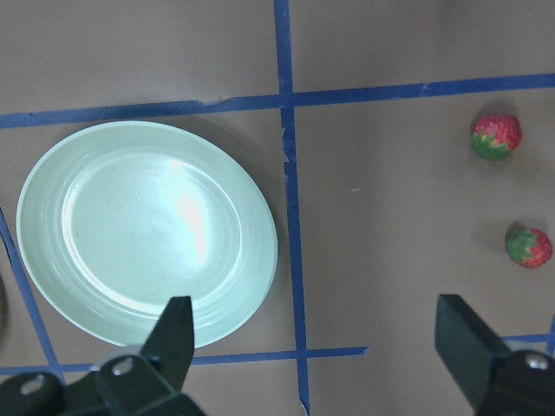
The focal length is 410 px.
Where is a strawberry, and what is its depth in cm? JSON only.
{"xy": [496, 134], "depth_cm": 27.8}
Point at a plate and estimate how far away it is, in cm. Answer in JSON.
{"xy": [140, 216], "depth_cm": 32.1}
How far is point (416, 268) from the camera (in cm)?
34.8
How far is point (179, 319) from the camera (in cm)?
12.6
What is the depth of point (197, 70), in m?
0.283
